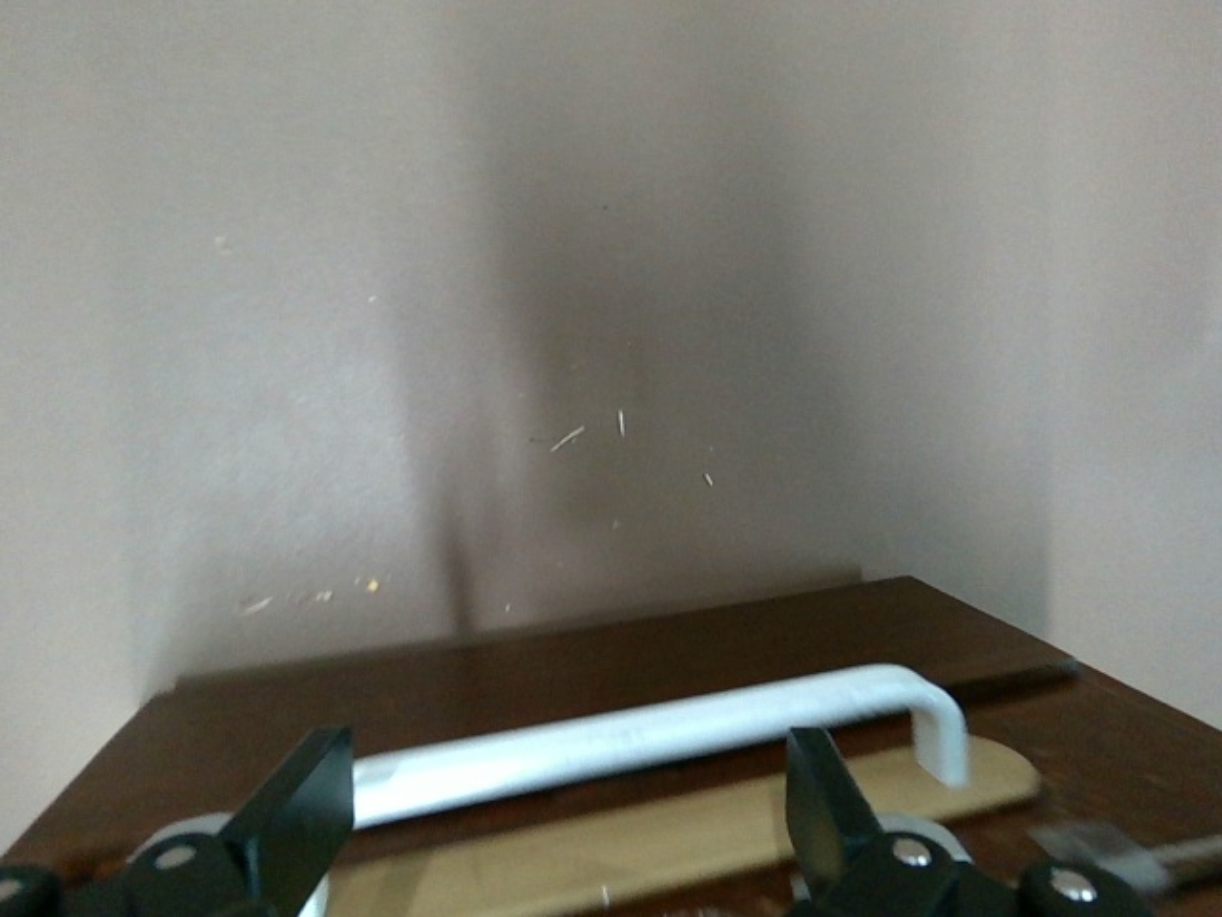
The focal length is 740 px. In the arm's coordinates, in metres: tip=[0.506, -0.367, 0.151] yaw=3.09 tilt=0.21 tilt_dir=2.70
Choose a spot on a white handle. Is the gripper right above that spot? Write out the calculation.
White handle: pixel (430, 778)
Where the gripper would land: (567, 733)
Error right in the image ~ -0.032 m
Error up in the image ~ -0.006 m
Image right, in the arm's axes = (cos(yaw), sin(yaw)) = (cos(3.09), sin(3.09)) = (-0.999, 0.052)
Image up, in the arm's axes = (-sin(yaw), cos(yaw)) = (-0.052, -0.999)
Move = error right * image right + error up * image up = -0.032 * (-0.999, 0.052) + (-0.006) * (-0.052, -0.999) = (0.032, 0.004) m
Goal = tip + move = (0.506, -0.367) + (0.032, 0.004) = (0.538, -0.363) m
Length of the move = sqrt(0.032**2 + 0.004**2) = 0.032 m
Lined up (within 0.02 m)? 0.032 >= 0.02, so no
